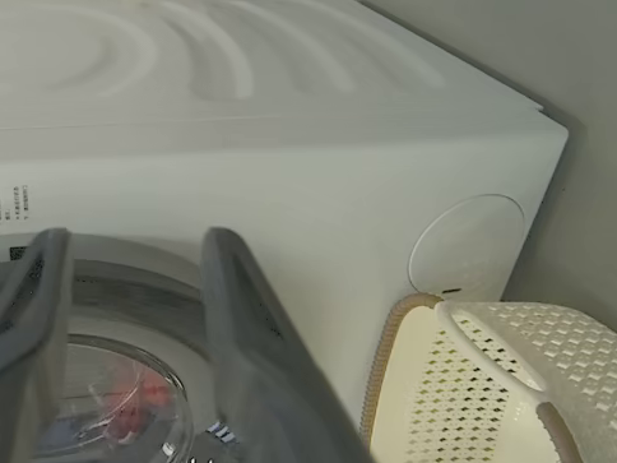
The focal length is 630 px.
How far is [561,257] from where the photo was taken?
582mm

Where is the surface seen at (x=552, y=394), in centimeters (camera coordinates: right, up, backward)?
(13.7, -9.4, -43.7)

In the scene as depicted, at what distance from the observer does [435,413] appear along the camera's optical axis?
648mm

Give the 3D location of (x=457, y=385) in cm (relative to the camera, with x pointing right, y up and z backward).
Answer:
(12.4, -13.5, -63.6)

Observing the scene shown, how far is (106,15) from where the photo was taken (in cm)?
58.5

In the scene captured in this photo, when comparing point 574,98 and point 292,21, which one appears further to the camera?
point 292,21

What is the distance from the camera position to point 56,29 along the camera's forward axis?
536mm

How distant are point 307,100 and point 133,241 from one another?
17.8 cm

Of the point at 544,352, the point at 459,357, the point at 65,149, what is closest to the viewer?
the point at 65,149

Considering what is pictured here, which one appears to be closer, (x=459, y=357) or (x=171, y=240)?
(x=171, y=240)

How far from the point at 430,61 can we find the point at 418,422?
0.33m

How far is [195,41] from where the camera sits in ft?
1.85

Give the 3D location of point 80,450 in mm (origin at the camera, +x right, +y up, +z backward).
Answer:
(-236, -236, -652)

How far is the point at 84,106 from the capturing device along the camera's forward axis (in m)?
0.43

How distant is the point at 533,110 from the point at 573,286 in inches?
5.62

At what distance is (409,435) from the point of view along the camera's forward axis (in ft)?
2.15

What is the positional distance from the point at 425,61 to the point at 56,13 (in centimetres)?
35.6

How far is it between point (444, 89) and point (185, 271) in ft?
0.87

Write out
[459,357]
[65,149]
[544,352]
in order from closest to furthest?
1. [65,149]
2. [544,352]
3. [459,357]

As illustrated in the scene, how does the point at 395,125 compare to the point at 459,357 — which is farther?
the point at 459,357

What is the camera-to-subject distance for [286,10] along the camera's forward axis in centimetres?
66.7

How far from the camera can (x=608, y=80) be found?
0.52 metres

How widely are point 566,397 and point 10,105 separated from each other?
406mm
